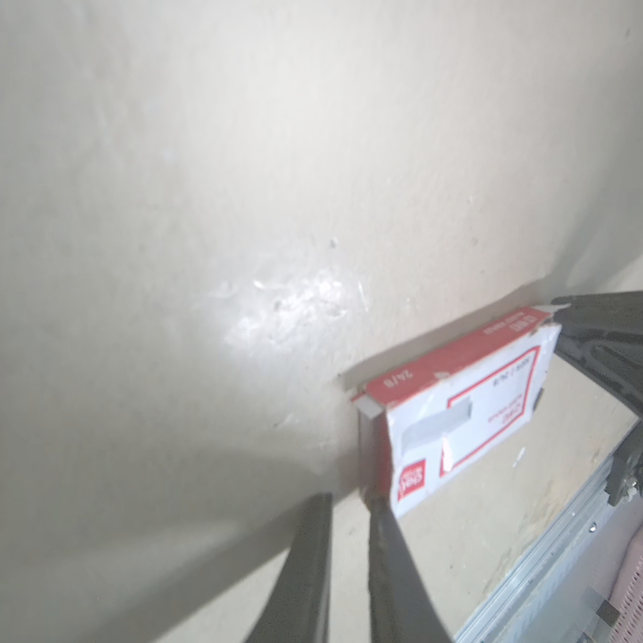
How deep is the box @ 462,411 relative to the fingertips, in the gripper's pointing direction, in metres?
0.017 meters.
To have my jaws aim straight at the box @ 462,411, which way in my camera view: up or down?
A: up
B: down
A
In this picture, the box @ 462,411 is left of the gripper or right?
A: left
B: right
B
